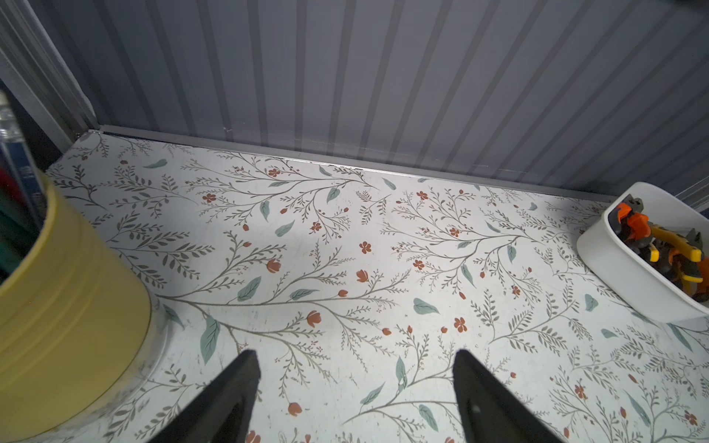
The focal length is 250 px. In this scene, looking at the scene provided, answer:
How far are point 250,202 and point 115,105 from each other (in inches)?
10.32

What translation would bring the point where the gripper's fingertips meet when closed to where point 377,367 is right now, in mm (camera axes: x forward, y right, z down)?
(155, 23, 88)

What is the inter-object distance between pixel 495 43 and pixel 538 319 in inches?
13.61

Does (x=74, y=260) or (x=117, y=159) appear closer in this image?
(x=74, y=260)

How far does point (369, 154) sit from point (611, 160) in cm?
48.2

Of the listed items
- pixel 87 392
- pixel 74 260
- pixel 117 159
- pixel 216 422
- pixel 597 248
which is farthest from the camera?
pixel 597 248

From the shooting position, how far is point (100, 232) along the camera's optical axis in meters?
0.273

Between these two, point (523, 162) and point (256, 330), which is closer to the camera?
point (256, 330)

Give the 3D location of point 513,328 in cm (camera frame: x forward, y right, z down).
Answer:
(30.6, 19.6, 12.4)

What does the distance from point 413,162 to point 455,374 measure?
0.423 meters

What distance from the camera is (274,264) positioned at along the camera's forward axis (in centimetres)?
29.2

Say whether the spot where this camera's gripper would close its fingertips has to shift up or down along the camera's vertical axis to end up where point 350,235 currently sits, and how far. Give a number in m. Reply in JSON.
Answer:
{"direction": "up", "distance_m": 0.032}

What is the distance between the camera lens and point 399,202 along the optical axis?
1.290ft

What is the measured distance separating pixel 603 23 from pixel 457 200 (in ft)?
0.895

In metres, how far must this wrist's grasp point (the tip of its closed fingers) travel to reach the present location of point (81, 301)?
0.147

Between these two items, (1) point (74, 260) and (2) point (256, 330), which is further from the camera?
(2) point (256, 330)

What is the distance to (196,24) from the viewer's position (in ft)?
0.994

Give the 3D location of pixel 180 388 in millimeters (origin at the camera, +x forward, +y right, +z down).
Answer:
(211, -148, 134)

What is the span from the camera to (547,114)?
41.2 centimetres

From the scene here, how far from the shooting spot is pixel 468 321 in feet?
0.985

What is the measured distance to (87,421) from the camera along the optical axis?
18.6 cm

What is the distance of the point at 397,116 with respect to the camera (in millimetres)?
406

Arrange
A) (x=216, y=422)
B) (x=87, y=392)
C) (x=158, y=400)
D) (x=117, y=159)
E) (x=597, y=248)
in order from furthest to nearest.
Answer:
1. (x=597, y=248)
2. (x=117, y=159)
3. (x=158, y=400)
4. (x=87, y=392)
5. (x=216, y=422)

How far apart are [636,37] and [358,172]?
16.17 inches

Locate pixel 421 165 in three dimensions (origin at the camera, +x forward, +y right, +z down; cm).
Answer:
(48.5, 13.1, -10.1)

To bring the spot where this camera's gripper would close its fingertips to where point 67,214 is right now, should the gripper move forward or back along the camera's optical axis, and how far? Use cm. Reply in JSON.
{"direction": "forward", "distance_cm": 2.9}

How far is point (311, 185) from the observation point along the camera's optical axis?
37.6 cm
